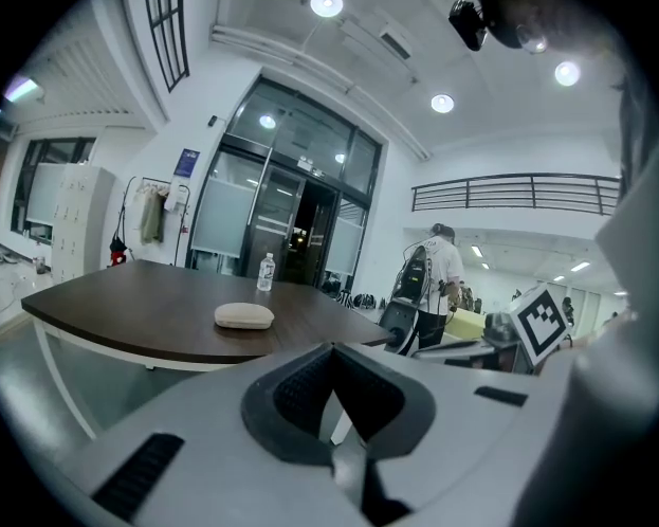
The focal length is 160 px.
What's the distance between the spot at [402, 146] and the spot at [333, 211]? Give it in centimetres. roughly 299.6cm
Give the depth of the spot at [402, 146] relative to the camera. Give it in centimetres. roughly 371.1cm
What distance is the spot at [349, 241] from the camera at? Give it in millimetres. roughly 3654mm
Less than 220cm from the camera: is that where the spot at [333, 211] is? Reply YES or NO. NO
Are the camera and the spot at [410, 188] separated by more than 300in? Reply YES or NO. NO
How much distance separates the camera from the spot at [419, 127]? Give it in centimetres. roughly 304.3cm
